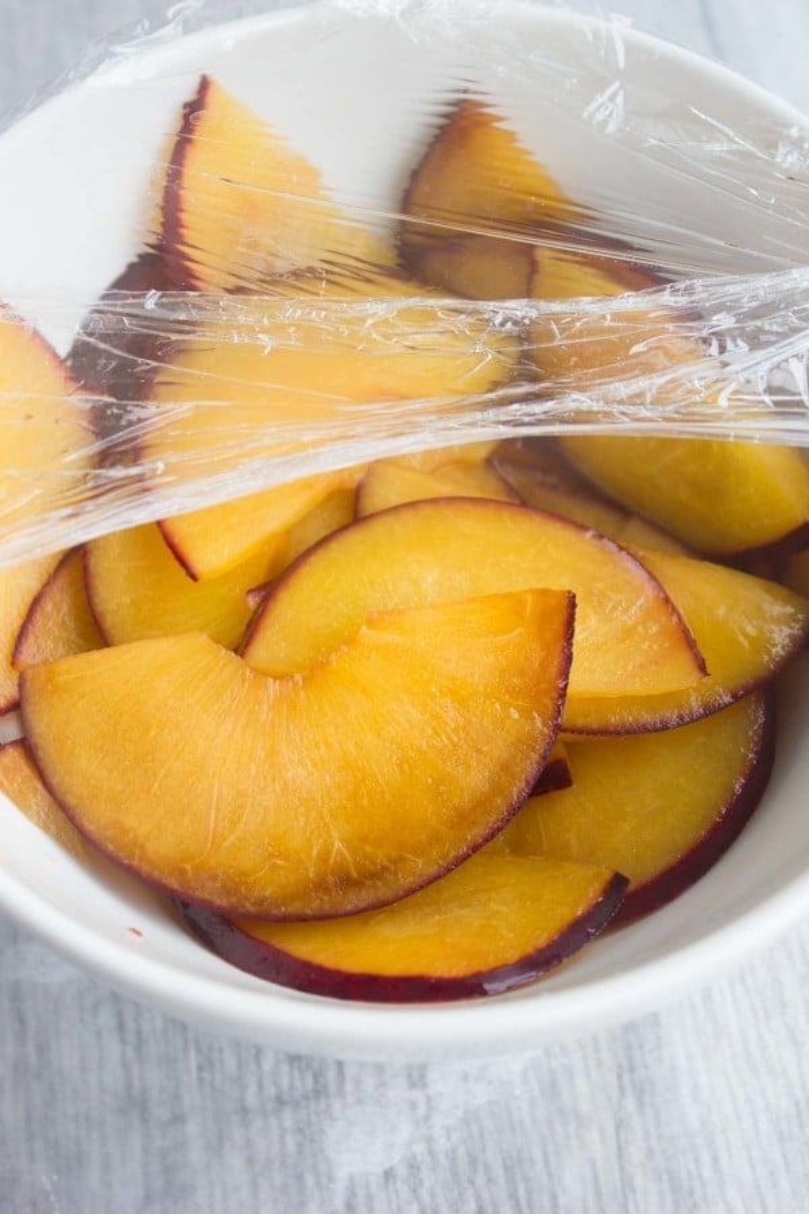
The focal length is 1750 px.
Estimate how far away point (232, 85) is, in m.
0.221
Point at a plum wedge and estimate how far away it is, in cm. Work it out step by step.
Pixel: (308, 753)
Edge pixels: (53, 793), (558, 716)
Size in the image = sqrt((558 - 53)^2 + (793 - 716)^2) = 511 px
Real size ≈ 5.3 cm
Depth = focal length * real size / size in the image = 1750 * 5.3 / 511 = 18.2 cm
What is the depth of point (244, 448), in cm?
20.2
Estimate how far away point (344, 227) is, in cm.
22.5
